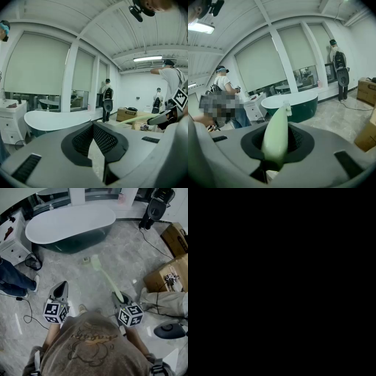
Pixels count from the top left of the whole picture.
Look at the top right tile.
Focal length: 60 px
> camera to point x=254, y=63 distance pls
around 153 cm
> Camera distance of point x=280, y=47?
around 122 cm
> From where this photo was taken, how far away is point x=253, y=51?
around 140 cm
> does the camera sit more than 200 cm from point x=267, y=98
Reply YES or NO.
NO
> Point x=326, y=99 is how far from the camera?
around 150 cm
> Is point x=247, y=114 nearer to the camera than point x=317, y=100, or the other way round?
point x=317, y=100
> Determine the distance from point x=267, y=98 to point x=254, y=63.
around 122 cm
